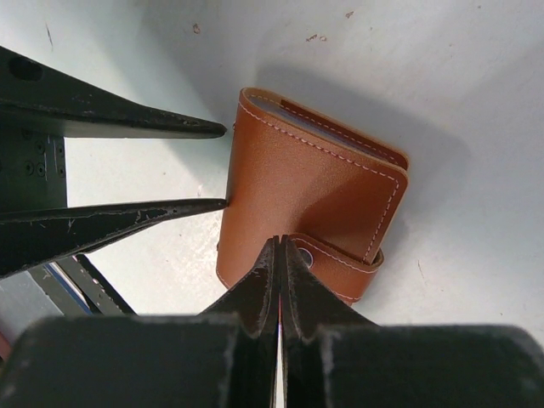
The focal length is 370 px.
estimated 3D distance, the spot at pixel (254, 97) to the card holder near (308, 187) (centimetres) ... 4.4
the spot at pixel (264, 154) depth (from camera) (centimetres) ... 14.4
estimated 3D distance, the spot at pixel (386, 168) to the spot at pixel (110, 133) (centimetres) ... 11.4
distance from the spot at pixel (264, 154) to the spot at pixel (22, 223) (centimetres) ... 8.5
